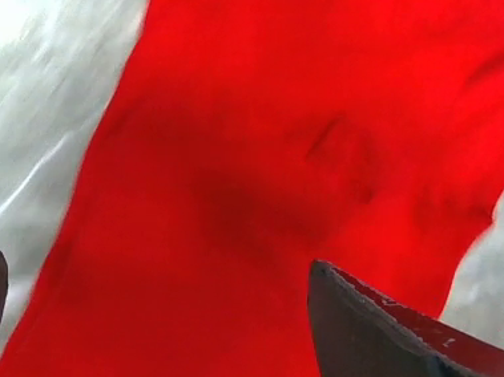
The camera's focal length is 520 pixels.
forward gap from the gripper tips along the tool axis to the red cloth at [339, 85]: 0.122 metres
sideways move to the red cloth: Right 0.082 metres
